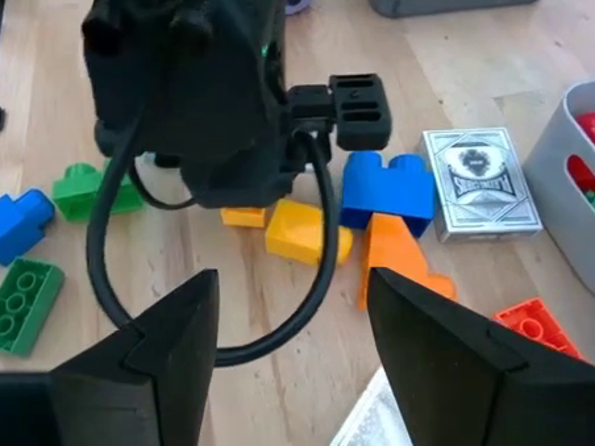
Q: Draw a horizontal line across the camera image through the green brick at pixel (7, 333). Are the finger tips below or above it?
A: above
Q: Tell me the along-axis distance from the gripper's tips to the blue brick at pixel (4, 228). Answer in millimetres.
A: 189
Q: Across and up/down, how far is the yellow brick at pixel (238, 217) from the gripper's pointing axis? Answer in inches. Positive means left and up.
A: 0.8, -2.4
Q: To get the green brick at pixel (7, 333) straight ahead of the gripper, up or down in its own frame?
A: down
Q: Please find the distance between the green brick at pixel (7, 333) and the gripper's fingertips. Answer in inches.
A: 9.9
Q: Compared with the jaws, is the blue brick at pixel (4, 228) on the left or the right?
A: left
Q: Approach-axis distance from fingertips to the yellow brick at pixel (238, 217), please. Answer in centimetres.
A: 19.9
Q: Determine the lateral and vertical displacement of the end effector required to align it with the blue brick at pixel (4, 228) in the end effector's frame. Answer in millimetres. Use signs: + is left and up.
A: 191, -65
